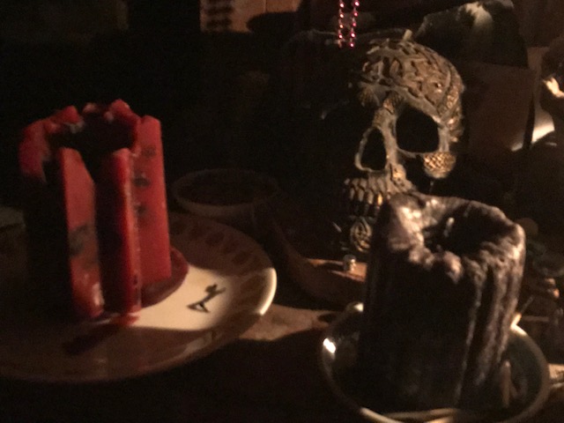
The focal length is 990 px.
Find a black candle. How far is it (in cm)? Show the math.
Position in the image: (440, 300)
Endpoints: (422, 407), (454, 197)
Apparent size = √((454 − 422)² + (407 − 197)²) = 212 px
Actual size ≈ 10.5 cm
Distance from the camera = focal length × actual size / apparent size = 990 × 10.5 / 212 = 49.0 cm
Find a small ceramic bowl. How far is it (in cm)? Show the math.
Position in the image: (228, 197)
Endpoints: (172, 186), (269, 205)
Apparent size = √((269 − 172)² + (205 − 186)²) = 99 px
Actual size ≈ 7.0 cm
Distance from the camera = focal length × actual size / apparent size = 990 × 7.0 / 99 = 70.0 cm
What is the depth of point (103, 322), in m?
0.562
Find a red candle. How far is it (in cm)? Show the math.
Position in the image: (97, 198)
Endpoints: (85, 107), (111, 309)
Apparent size = √((111 − 85)² + (309 − 107)²) = 204 px
Actual size ≈ 11.4 cm
Distance from the camera = focal length × actual size / apparent size = 990 × 11.4 / 204 = 55.3 cm
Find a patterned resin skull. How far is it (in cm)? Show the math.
Position in the image: (389, 100)
Endpoints: (359, 253), (425, 47)
Apparent size = √((425 − 359)² + (253 − 47)²) = 216 px
Actual size ≈ 13.0 cm
Distance from the camera = focal length × actual size / apparent size = 990 × 13.0 / 216 = 59.6 cm
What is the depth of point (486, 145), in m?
0.675
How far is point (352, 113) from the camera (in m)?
0.601
